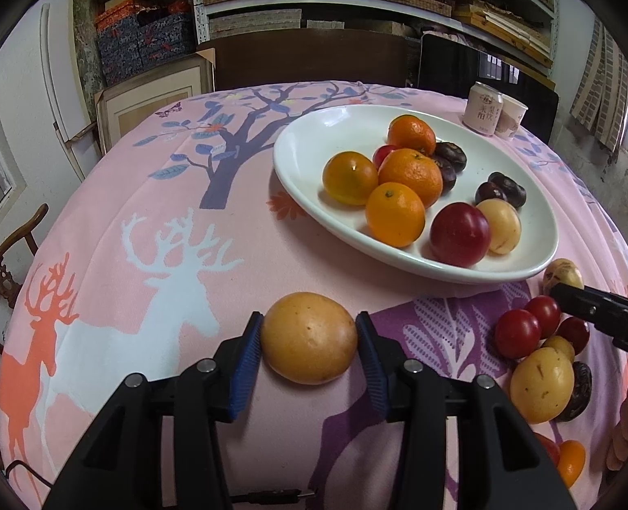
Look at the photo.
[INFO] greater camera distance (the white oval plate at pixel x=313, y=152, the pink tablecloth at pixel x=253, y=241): the white oval plate
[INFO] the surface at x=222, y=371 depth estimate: 3.0 in
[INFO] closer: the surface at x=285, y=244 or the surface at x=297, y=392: the surface at x=297, y=392
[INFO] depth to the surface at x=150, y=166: 9.0 in
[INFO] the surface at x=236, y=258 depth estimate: 6.0 in
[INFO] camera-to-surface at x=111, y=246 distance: 5.9 in
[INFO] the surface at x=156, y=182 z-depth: 8.1 in
